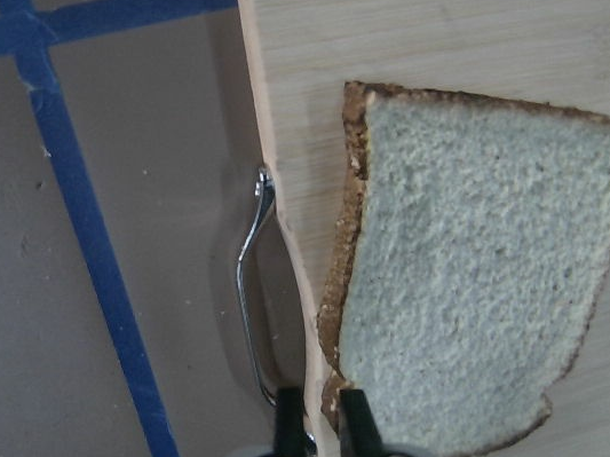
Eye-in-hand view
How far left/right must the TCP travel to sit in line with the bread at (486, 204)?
It's 2.1 in to the right.
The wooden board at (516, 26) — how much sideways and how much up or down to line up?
2.6 in to the right and 4.8 in up in the tool frame.
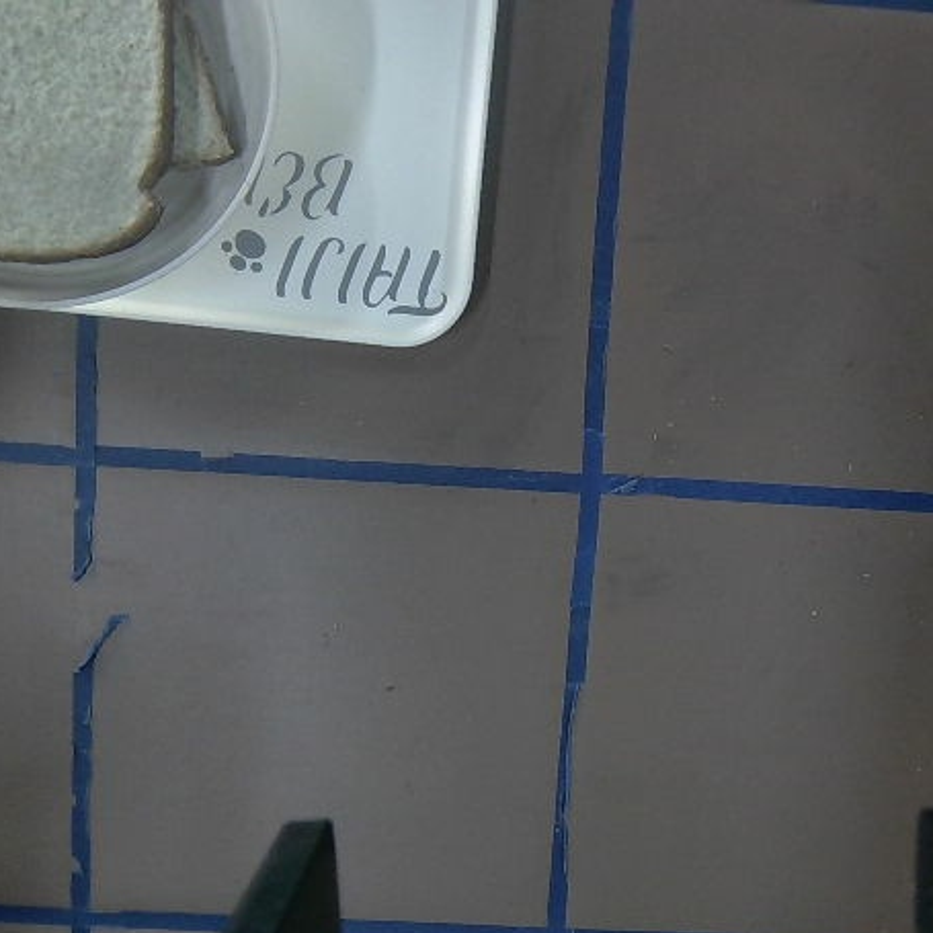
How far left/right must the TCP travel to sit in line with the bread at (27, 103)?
It's 8.4 in to the left.
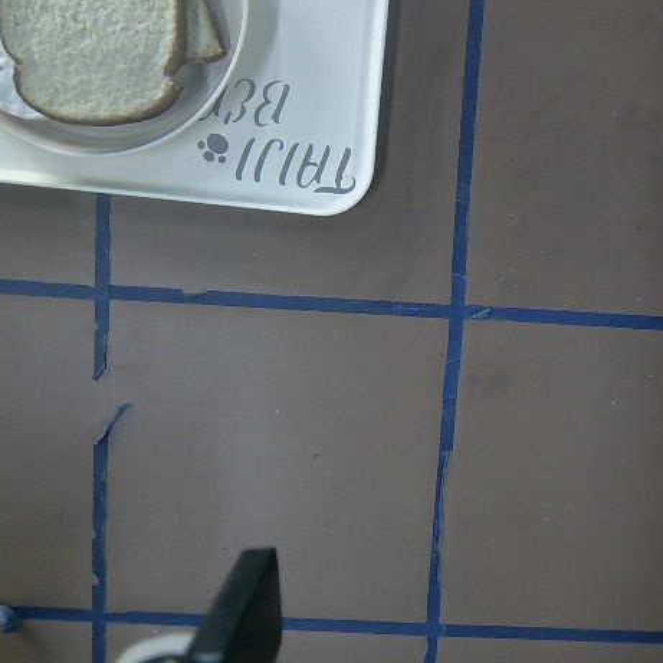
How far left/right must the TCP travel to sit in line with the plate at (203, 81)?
It's 6.3 in to the left.
